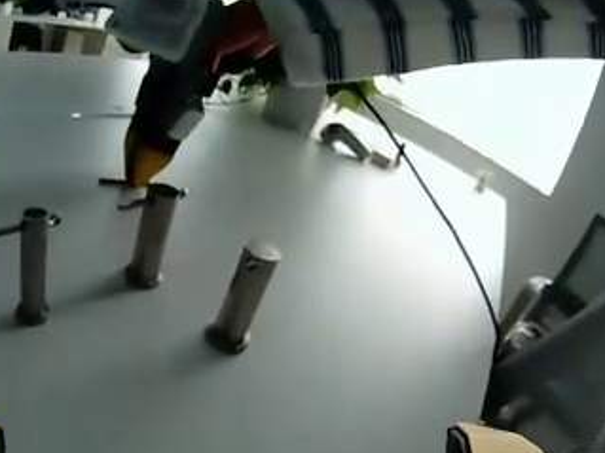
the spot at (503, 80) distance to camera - 214.0 cm
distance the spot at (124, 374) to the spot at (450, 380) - 24.8 cm
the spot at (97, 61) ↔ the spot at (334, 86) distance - 65.4 cm
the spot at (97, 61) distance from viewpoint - 93.3 cm
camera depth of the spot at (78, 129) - 43.2 cm
